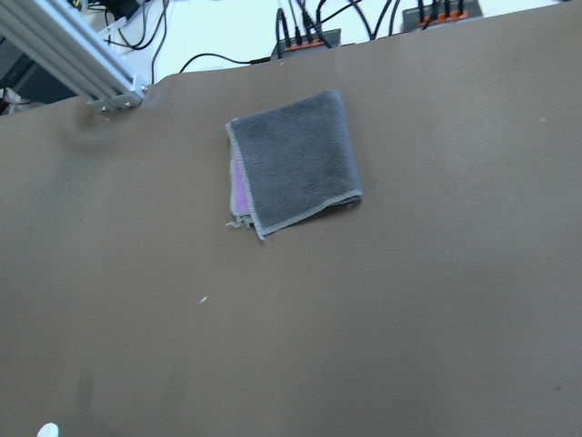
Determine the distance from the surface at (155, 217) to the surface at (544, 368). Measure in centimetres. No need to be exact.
38 centimetres

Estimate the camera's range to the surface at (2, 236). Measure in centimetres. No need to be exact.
50 centimetres

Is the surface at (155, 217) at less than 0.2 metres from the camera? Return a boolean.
False

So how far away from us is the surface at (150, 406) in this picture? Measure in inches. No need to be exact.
15 inches

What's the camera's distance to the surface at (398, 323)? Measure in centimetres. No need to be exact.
35 centimetres

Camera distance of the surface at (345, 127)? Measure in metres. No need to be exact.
0.41 metres

